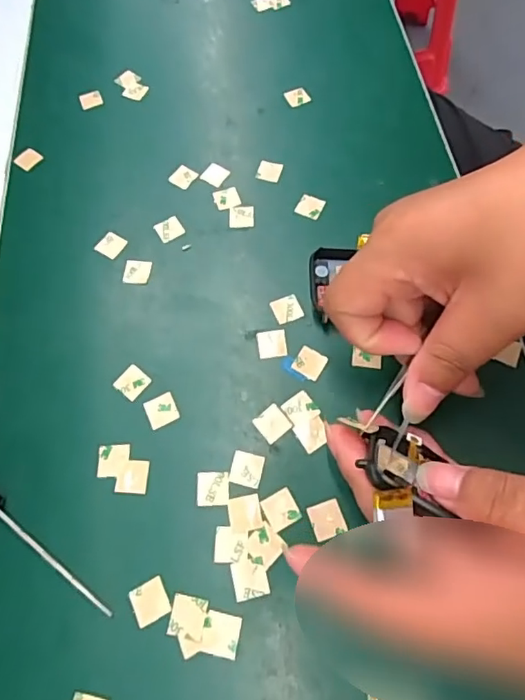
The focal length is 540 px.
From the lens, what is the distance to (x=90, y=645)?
0.822 feet

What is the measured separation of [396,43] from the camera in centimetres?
37.9

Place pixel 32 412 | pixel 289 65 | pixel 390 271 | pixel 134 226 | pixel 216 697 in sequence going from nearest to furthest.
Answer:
pixel 390 271 < pixel 216 697 < pixel 32 412 < pixel 134 226 < pixel 289 65

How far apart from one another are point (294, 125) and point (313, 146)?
0.024 m

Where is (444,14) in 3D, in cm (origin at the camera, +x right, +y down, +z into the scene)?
(40.8, -74.6, 111.0)

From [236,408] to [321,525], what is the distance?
69mm

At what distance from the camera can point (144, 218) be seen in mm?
332

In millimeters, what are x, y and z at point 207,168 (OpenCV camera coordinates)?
(-37, -122, 344)

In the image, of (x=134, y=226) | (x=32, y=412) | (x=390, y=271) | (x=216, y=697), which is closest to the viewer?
(x=390, y=271)

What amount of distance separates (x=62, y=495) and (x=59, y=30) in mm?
361

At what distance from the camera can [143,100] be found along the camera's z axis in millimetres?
372

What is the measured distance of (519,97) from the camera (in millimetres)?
2018

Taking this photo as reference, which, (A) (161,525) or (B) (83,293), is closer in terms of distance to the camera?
(A) (161,525)

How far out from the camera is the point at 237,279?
0.315m

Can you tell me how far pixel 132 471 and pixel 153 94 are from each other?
26.9cm

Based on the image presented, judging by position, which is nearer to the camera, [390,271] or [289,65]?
[390,271]

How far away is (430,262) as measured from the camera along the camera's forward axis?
217 millimetres

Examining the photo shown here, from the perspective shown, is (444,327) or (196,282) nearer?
(444,327)

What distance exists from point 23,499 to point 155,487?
6.4cm

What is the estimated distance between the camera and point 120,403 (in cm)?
29.1

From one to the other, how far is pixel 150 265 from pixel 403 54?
247 mm

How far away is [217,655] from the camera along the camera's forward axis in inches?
9.84

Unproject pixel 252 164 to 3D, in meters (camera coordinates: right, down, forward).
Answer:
(-0.007, -0.125, 0.346)
